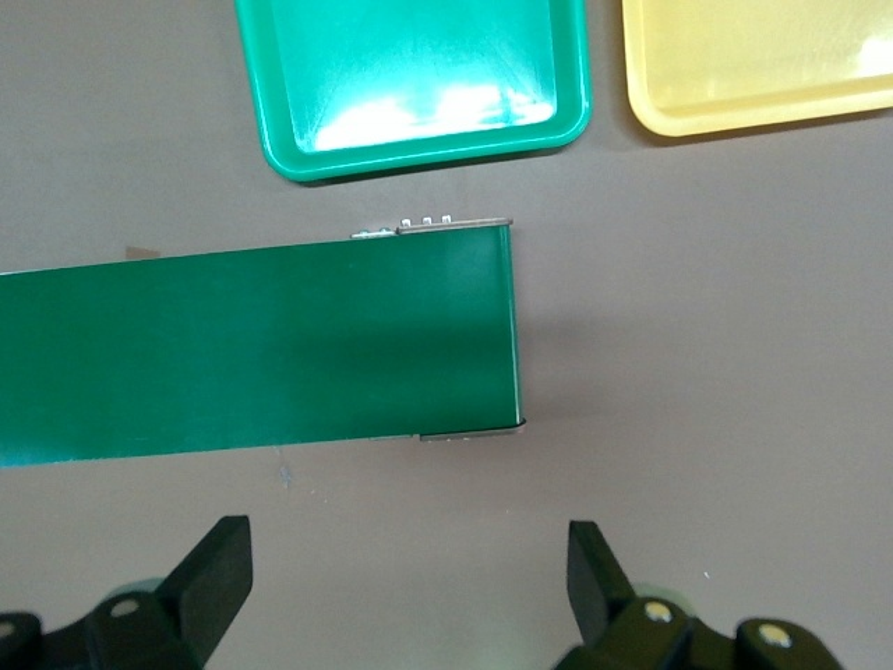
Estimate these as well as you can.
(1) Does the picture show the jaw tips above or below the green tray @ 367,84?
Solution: The jaw tips appear below the green tray @ 367,84 in the picture.
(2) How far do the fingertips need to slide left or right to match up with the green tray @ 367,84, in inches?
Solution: Roughly 2.0 in left for the green tray @ 367,84.
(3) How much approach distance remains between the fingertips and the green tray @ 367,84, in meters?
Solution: That'd be 0.288 m.
